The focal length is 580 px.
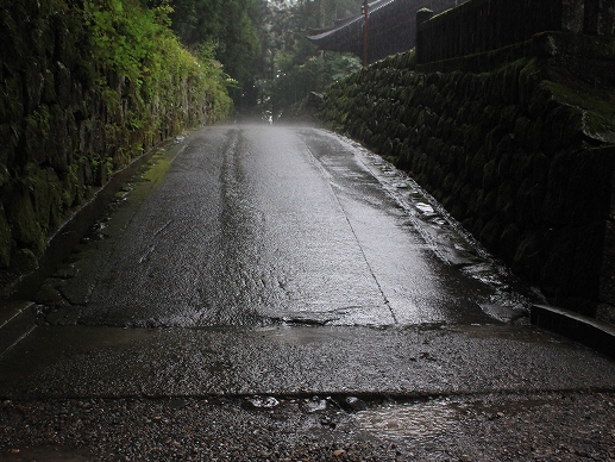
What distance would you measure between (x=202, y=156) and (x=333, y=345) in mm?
7188

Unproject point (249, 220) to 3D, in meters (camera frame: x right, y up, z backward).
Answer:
(-0.67, 0.12, -6.69)

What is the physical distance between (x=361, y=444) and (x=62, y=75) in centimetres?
477

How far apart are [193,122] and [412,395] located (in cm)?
1422

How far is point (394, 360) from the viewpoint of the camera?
3.78 metres

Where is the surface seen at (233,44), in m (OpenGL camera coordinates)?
(-3.47, 8.75, -27.22)

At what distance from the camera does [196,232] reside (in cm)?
623

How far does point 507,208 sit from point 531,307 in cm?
143

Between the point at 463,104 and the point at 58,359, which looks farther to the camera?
the point at 463,104

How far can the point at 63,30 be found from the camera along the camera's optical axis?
578cm

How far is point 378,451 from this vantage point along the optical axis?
274 centimetres

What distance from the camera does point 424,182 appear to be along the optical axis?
28.1ft

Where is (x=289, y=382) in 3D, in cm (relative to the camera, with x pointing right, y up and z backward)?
(-11, -89, -341)

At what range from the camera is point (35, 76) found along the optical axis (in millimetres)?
4921

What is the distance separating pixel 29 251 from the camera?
15.0 feet

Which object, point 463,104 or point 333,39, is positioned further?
point 333,39

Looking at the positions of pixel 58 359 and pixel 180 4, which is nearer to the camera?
pixel 58 359

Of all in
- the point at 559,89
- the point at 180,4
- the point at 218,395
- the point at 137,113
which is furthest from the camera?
the point at 180,4

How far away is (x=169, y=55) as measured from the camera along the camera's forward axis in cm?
1145

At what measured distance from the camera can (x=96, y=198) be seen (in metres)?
7.06

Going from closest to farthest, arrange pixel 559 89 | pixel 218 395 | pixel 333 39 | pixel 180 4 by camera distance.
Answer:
pixel 218 395 < pixel 559 89 < pixel 180 4 < pixel 333 39

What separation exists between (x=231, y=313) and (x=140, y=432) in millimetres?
1742

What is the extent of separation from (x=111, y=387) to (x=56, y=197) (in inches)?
116
